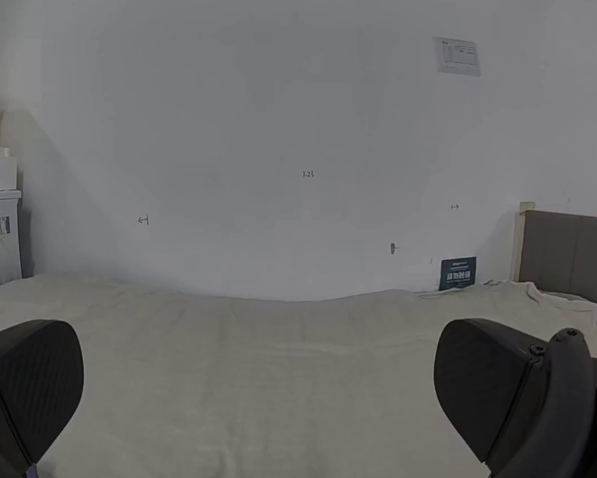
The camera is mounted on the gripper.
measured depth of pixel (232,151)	112 centimeters
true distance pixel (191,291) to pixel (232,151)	57 centimeters
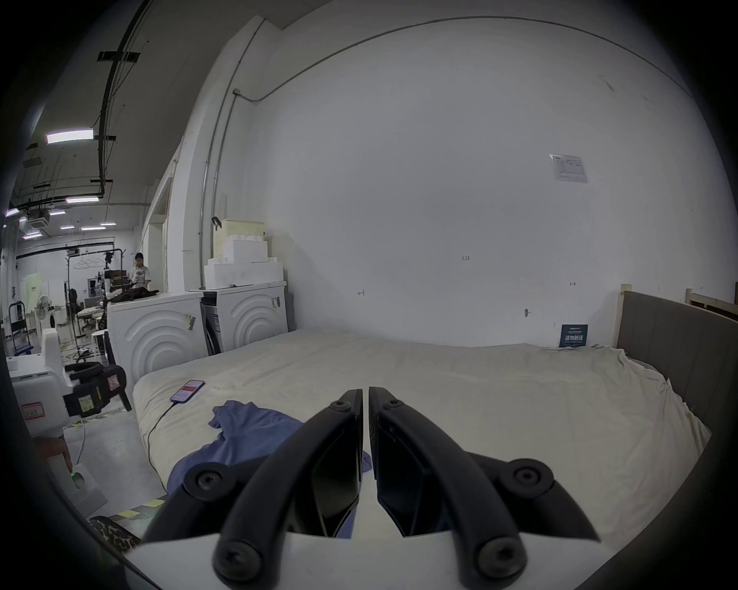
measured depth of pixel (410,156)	112 centimeters
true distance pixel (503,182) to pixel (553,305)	70 centimeters
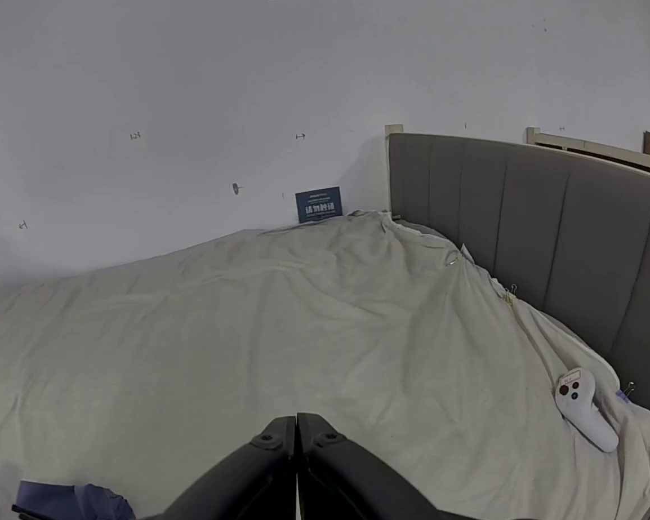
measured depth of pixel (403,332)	53 centimeters
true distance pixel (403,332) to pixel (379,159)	89 centimeters
